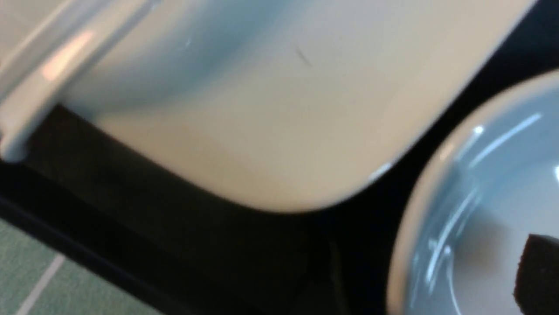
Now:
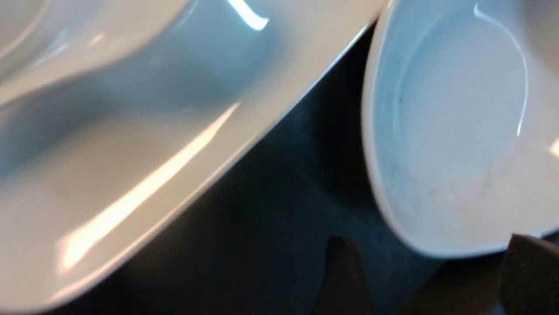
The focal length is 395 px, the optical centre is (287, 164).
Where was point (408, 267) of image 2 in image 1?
out of view
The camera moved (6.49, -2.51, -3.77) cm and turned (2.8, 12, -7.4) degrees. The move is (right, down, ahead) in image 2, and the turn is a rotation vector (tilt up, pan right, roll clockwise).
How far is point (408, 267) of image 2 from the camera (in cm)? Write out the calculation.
Same point in image 1: out of view, so can't triangulate
Estimated depth: about 19.6 cm
